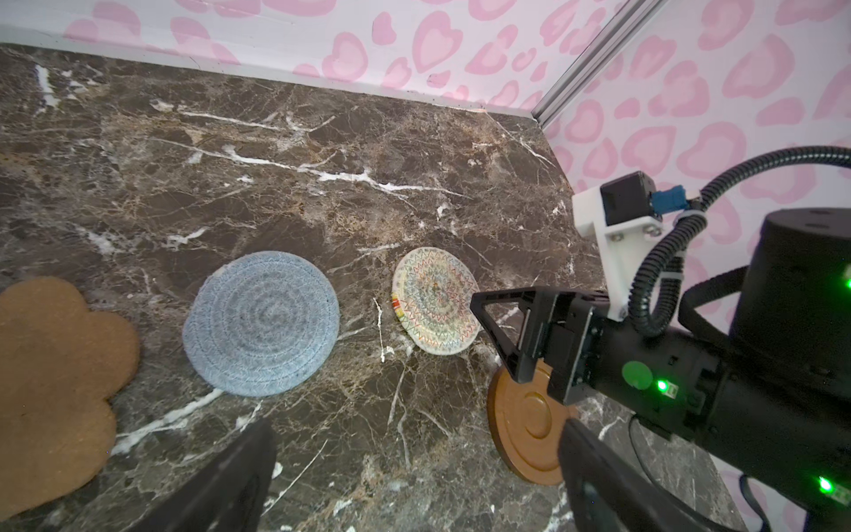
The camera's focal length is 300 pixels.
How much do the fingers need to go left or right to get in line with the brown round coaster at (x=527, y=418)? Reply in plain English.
11.5 cm to the right, approximately.
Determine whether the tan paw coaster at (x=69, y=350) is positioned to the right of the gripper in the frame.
Nope
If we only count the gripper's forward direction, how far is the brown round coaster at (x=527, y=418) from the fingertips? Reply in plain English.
Looks like 13.9 cm.
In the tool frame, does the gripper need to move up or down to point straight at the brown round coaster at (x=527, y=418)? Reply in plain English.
Shift down.
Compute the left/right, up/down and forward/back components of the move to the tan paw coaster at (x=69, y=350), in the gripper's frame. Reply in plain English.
Shift 20.5 cm to the left, 3.4 cm down and 7.9 cm forward.
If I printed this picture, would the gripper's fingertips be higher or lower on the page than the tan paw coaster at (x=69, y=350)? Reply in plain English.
The gripper's fingertips are lower in the picture.
